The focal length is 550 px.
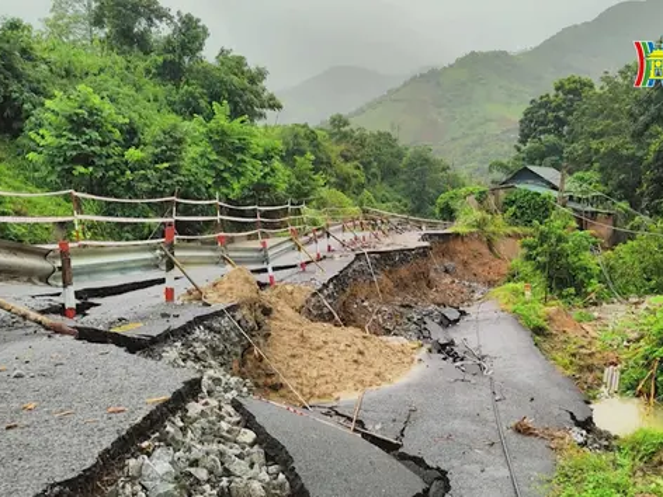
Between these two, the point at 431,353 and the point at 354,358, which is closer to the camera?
the point at 354,358

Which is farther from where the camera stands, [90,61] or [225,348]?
[90,61]

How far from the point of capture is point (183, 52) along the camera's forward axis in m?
29.0

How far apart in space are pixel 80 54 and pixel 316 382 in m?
25.0

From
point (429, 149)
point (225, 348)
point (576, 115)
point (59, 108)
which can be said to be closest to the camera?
point (225, 348)

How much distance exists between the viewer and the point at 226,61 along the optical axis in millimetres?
29617

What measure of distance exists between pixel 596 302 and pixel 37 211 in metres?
15.1

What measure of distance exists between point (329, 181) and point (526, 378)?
29.0m

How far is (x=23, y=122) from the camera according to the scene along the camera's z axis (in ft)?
67.3

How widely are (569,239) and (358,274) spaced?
5691 millimetres

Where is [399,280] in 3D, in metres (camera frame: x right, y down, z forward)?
(2.13, 0.99, 17.29)

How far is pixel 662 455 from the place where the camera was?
5.66 metres

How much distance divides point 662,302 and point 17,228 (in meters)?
13.2

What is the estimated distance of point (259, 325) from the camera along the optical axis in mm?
7398

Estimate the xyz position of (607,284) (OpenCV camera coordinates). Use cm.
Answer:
(757, 98, 1526)

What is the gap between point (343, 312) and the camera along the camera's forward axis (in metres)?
11.7

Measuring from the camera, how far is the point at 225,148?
1842 cm

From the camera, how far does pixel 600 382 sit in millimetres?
8633

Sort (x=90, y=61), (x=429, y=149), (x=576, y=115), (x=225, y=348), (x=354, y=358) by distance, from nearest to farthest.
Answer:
(x=225, y=348) → (x=354, y=358) → (x=90, y=61) → (x=576, y=115) → (x=429, y=149)

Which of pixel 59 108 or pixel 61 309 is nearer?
pixel 61 309

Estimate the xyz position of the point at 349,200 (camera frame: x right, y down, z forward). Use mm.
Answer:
(1036, -2877, 32797)

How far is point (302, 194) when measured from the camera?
27905 millimetres

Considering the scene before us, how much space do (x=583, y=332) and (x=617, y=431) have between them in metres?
4.99
